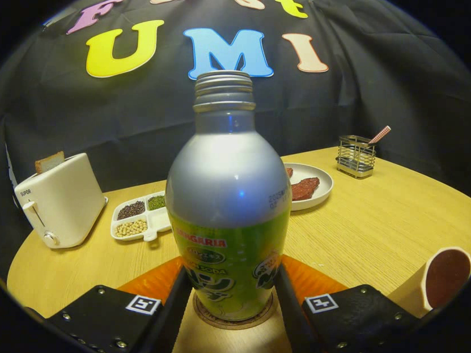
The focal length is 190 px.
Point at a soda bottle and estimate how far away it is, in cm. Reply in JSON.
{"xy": [228, 198], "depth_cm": 7.2}
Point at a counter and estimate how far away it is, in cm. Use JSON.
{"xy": [376, 226], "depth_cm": 21.9}
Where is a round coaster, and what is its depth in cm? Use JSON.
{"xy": [234, 318], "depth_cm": 11.9}
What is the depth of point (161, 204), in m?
0.359
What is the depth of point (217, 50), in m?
0.497
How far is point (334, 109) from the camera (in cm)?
70.1
